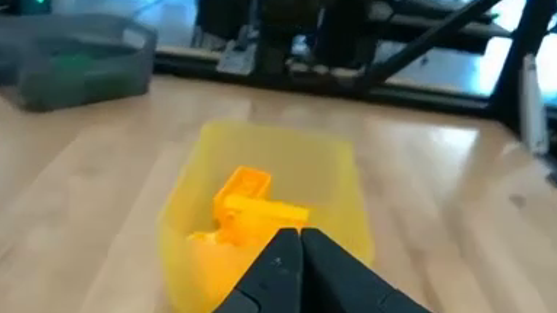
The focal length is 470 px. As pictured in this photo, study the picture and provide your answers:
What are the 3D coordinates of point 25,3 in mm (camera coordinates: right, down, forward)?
(-2321, -1398, 4211)

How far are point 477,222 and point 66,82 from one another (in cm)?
46.2

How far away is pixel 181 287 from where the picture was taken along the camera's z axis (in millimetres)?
275

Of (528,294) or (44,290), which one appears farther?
(528,294)

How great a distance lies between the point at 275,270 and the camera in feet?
0.268

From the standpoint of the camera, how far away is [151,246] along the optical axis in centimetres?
34.2

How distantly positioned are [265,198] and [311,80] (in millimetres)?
346

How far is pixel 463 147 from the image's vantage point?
0.617 meters

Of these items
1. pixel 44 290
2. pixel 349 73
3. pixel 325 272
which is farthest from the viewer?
pixel 349 73

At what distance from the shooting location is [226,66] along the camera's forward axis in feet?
2.377

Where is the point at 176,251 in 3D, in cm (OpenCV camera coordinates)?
(-5.7, 5.3, 25.9)

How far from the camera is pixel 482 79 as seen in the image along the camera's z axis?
2.873ft

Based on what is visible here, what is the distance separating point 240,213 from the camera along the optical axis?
0.335 m

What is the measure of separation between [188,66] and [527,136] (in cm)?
49.4

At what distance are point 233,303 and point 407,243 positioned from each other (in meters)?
0.352

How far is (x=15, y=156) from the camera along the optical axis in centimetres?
43.0

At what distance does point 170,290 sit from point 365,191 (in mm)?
248

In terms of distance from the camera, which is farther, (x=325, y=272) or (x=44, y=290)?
(x=44, y=290)

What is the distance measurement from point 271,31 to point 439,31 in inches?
9.63

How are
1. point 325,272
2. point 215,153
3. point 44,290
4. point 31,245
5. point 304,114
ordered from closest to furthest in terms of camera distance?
point 325,272, point 44,290, point 31,245, point 215,153, point 304,114

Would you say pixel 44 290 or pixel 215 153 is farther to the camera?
pixel 215 153

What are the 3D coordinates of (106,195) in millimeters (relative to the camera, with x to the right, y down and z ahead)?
(-147, 34, 393)

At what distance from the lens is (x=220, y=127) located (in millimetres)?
411
